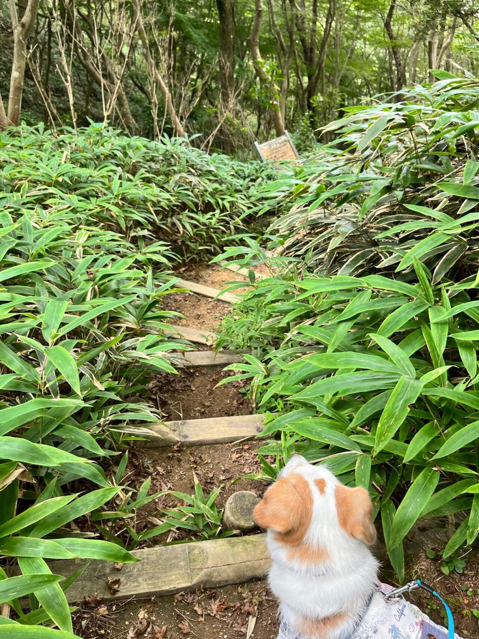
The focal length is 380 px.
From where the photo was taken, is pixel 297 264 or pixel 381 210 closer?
pixel 381 210

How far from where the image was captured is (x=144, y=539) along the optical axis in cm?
174

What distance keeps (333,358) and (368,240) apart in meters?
1.39

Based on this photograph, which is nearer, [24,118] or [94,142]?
[94,142]

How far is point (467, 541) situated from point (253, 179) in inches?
231

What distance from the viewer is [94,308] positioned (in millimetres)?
2055

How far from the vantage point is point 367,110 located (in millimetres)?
2604

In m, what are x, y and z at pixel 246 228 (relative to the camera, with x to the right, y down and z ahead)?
(0.10, -1.31, 5.50)

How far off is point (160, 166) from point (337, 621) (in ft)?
16.9

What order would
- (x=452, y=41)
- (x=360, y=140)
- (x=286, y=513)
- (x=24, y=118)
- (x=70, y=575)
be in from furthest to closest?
(x=452, y=41)
(x=24, y=118)
(x=360, y=140)
(x=70, y=575)
(x=286, y=513)

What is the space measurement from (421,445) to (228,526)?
1.03m

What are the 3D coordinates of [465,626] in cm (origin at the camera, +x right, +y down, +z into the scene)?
(84, 114, 141)

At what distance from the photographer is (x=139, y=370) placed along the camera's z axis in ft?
8.00

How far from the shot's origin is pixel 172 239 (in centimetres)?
479

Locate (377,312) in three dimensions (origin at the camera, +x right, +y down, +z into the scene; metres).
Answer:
(0.66, -0.03, 1.81)

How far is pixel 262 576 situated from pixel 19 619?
93 centimetres

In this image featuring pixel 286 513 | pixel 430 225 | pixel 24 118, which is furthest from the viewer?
pixel 24 118

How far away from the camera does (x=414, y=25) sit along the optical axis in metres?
6.62

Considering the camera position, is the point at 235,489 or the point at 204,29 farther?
the point at 204,29

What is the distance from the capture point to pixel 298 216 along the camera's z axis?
117 inches

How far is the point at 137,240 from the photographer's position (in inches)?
167

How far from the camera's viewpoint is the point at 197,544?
1670mm

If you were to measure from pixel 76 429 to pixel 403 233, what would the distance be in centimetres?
201
